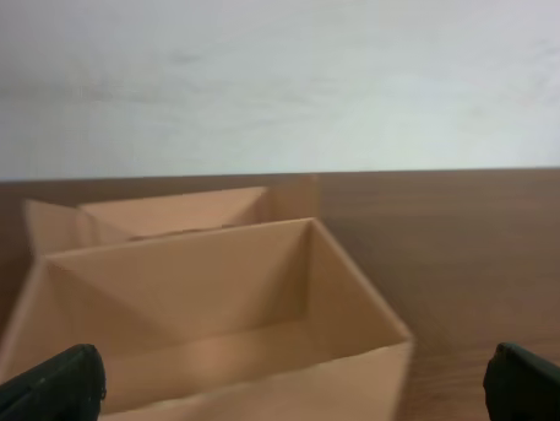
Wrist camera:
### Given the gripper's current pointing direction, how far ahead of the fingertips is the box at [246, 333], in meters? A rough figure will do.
approx. 0.19 m

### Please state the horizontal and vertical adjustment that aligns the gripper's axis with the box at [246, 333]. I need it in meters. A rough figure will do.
left: 0.05 m, then down: 0.16 m

